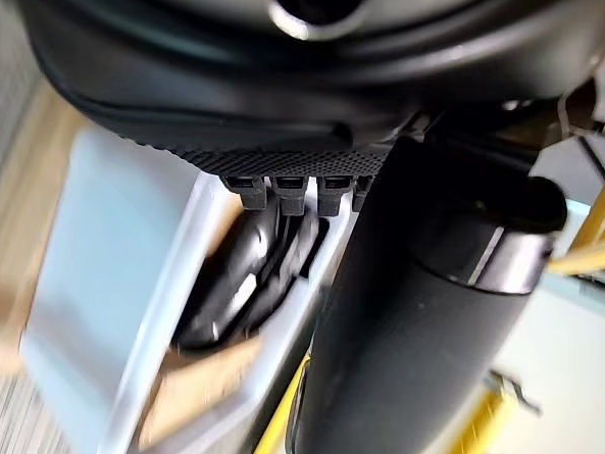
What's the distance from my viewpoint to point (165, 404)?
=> 18.7 inches
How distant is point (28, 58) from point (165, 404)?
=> 23.5 inches
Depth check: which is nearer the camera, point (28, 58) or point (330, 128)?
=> point (330, 128)
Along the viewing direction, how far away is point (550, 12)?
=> 1.4 inches
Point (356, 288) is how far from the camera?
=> 2.3 inches
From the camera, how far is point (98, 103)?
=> 2.2 inches
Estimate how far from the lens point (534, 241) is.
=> 1.8 inches
